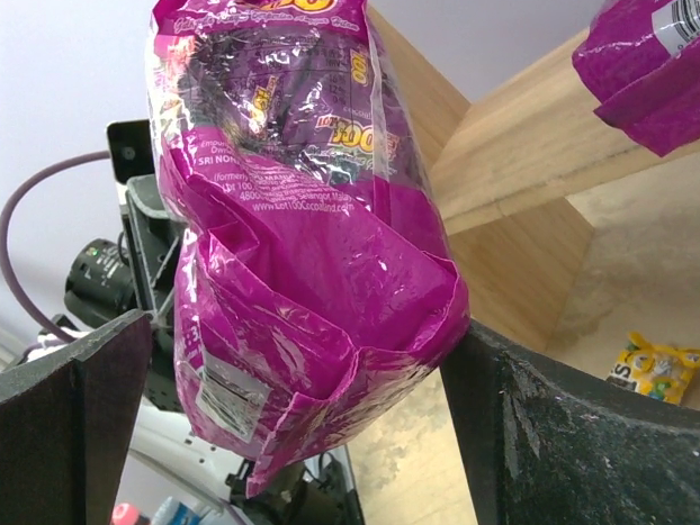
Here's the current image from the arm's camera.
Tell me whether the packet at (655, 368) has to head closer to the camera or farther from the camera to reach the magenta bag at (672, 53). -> closer
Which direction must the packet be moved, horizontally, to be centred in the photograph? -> left
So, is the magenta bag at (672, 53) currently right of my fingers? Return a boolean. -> true
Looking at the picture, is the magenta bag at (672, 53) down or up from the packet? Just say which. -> up
